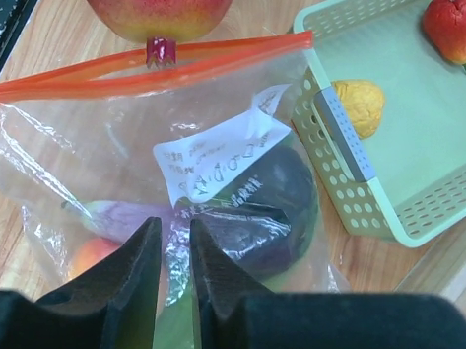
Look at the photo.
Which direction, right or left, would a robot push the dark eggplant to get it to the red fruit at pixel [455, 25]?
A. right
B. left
A. right

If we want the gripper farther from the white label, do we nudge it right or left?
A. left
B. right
A. left

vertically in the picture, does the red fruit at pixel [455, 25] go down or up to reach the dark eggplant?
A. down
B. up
A. down

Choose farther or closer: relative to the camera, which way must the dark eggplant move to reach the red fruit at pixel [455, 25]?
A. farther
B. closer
A. farther

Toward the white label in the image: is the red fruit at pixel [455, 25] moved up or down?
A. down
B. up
A. down

